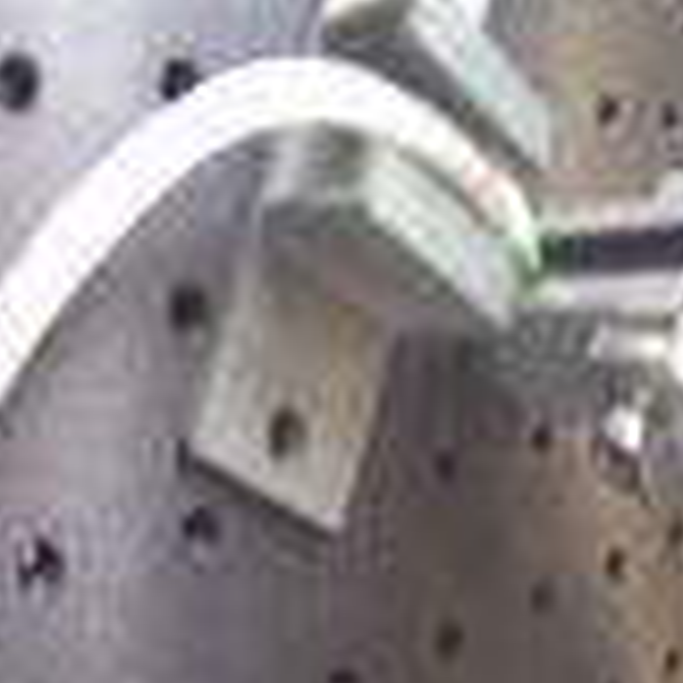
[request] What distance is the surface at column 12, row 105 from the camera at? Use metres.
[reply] 0.124 metres
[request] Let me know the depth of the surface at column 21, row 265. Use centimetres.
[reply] 9.8 centimetres
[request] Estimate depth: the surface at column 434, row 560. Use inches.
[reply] 6.0 inches
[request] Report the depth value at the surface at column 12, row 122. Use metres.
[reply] 0.107 metres
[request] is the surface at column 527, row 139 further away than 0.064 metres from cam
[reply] yes
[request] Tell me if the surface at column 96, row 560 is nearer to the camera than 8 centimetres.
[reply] no
